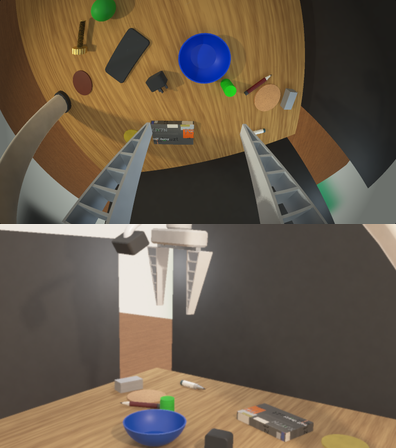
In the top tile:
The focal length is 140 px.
**Question:** What is the distance between the camera and the bowl @ 204,58? Roughly is fine.
**Answer:** 14in

**Question:** What is the distance between the camera and the charger @ 157,82? Roughly is fine.
**Answer:** 13in

**Question:** What is the distance between the camera and the marker @ 256,85? Roughly is fine.
**Answer:** 15in

**Question:** What is the distance between the camera and the phone @ 126,55? Roughly is fine.
**Answer:** 12in

**Question:** What is the distance between the camera and the coaster @ 267,97? Roughly is fine.
**Answer:** 16in

